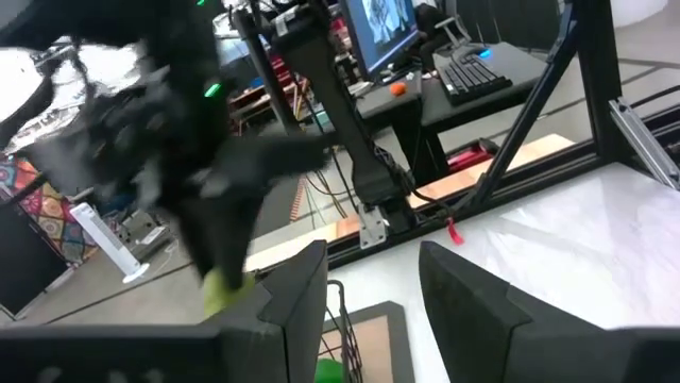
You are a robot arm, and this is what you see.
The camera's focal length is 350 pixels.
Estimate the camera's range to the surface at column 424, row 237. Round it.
I'd say 60 cm.
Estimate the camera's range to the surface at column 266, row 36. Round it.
I'd say 44 cm.
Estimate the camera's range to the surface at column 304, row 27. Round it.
I'd say 43 cm.
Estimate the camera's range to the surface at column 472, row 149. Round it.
I'd say 166 cm.
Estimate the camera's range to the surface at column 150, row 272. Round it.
I'd say 334 cm.
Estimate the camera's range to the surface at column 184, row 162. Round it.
I'd say 22 cm.
